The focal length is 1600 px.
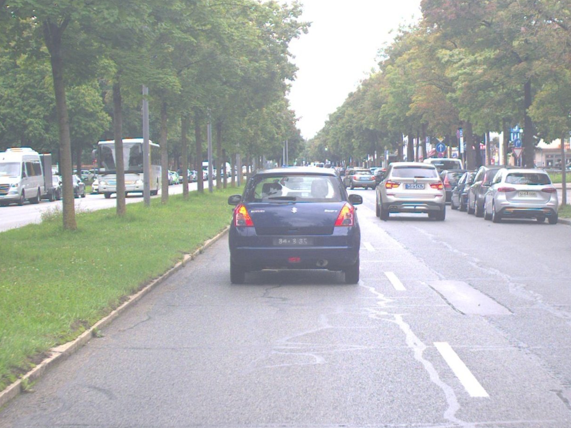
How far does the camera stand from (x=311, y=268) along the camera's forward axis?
64.2ft

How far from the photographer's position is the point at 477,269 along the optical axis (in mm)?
23517

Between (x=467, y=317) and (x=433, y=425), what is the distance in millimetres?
6829

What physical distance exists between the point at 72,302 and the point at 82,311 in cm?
61

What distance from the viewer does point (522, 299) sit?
59.2 feet

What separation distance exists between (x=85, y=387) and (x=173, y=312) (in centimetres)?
569

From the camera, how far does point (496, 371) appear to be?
11841 millimetres

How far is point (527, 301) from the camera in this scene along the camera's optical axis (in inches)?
715

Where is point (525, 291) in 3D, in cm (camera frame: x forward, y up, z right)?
(1963, -94, 295)

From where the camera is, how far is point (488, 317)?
53.8 ft

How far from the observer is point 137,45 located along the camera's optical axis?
30.2 meters

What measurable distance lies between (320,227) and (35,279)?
3.61 metres

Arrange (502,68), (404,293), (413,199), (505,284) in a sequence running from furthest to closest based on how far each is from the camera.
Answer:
(502,68)
(413,199)
(505,284)
(404,293)

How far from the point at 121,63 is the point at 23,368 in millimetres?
23568

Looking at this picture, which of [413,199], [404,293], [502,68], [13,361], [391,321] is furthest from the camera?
[502,68]

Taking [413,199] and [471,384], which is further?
[413,199]

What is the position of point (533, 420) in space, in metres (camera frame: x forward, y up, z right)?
(9.58, -1.22, 1.48)

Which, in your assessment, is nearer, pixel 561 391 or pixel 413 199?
pixel 561 391

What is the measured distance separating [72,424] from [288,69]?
54.1m

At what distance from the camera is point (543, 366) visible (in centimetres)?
1237

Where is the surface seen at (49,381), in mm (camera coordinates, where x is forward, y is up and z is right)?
(11158, -1153, -1629)

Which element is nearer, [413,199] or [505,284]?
[505,284]

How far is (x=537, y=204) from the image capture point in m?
43.9
